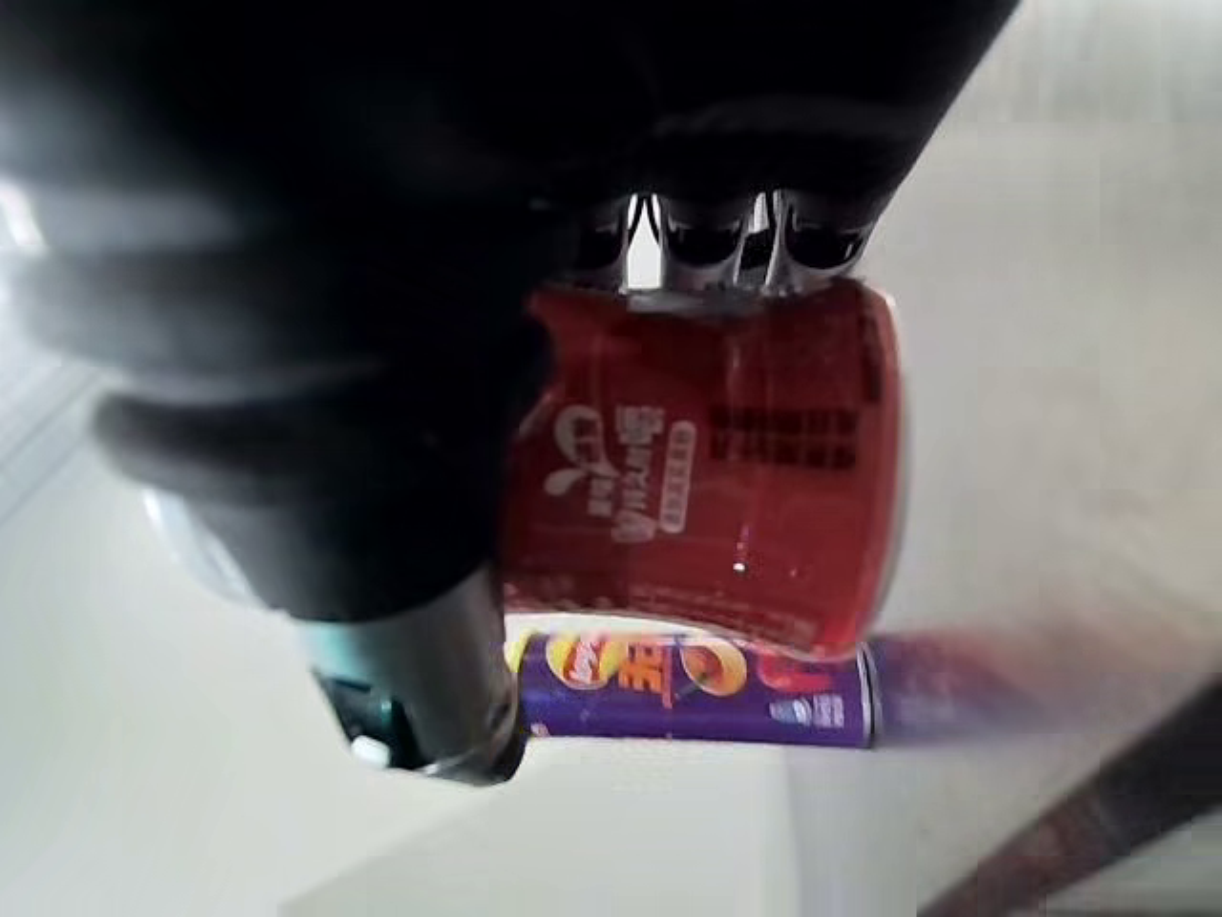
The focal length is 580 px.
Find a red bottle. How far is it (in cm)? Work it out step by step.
Position in the image: (707, 457)
Endpoints: (691, 621), (720, 304)
Size in the image = sqrt((720 - 691)**2 + (621 - 304)**2) = 318 px
Actual size ~ 5.1 cm
Depth = focal length * actual size / size in the image = 580 * 5.1 / 318 = 9.3 cm
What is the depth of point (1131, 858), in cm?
13.4
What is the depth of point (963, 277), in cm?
21.0
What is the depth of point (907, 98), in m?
0.06
